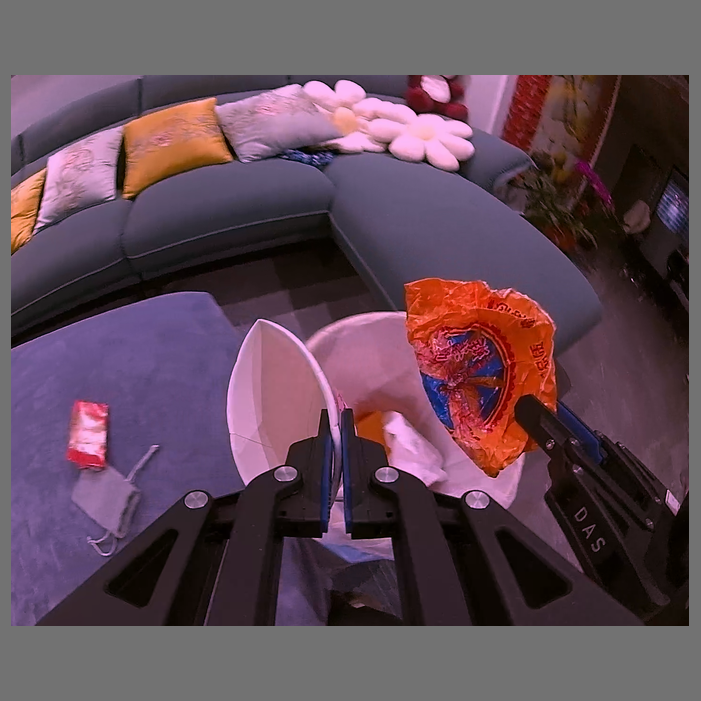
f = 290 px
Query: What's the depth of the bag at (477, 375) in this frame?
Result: 6.3 inches
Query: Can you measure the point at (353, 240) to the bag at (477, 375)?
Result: 27.2 inches
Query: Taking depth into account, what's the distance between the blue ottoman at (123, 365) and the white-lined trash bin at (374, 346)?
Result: 13.7 inches
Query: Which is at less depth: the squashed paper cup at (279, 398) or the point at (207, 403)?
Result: the squashed paper cup at (279, 398)
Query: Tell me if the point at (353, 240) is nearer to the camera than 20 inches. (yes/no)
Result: no
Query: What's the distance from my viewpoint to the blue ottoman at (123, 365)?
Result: 12.5 inches
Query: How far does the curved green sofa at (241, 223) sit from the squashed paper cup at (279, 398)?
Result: 30.8 inches
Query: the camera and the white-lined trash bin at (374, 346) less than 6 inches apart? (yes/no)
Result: no
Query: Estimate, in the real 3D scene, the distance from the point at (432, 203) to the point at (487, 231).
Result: 7.4 inches
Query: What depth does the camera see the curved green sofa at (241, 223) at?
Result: 30.2 inches
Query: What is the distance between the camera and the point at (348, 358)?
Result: 13.3 inches
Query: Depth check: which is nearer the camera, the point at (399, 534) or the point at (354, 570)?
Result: the point at (399, 534)
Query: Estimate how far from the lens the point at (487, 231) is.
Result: 29.3 inches
